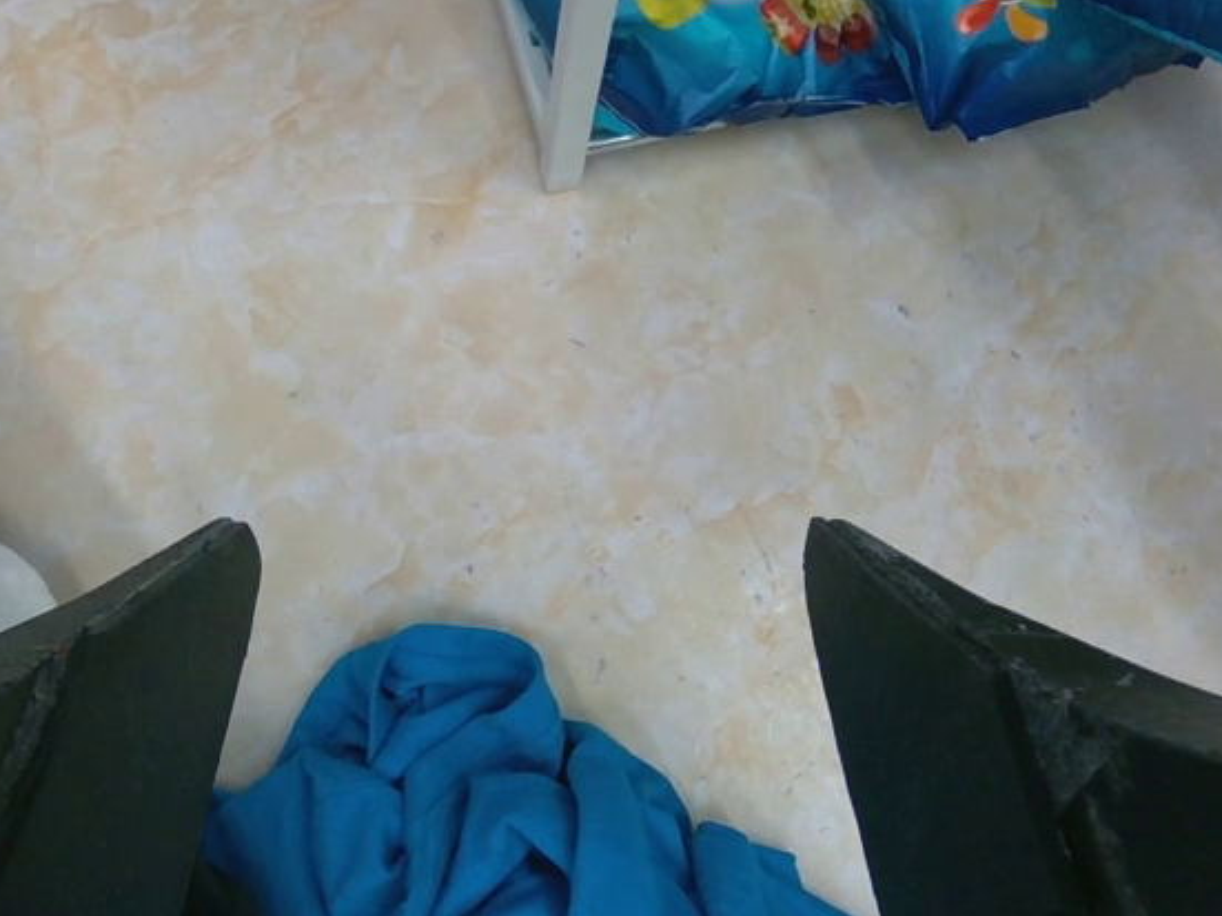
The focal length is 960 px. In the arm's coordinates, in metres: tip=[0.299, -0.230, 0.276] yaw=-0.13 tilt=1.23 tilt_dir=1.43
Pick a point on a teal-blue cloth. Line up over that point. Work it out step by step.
Teal-blue cloth: pixel (453, 826)
Going straight down, the gripper lands at: (499, 691)
Error right in the picture ≈ -0.016 m
Error up in the picture ≈ -0.047 m
Picture right, in the arm's axes = (cos(yaw), sin(yaw)) = (cos(-0.13), sin(-0.13)) = (0.992, -0.130)
Picture up, in the arm's axes = (-sin(yaw), cos(yaw)) = (0.130, 0.992)
Move = error right * picture right + error up * picture up = -0.016 * (0.992, -0.130) + (-0.047) * (0.130, 0.992) = (-0.022, -0.045) m
Target = tip + move = (0.299, -0.230) + (-0.022, -0.045) = (0.277, -0.275) m
Length of the move = sqrt((-0.022)^2 + (-0.045)^2) = 0.050 m
Lined up before the move (within 0.02 m)? 0.050 >= 0.02, so no
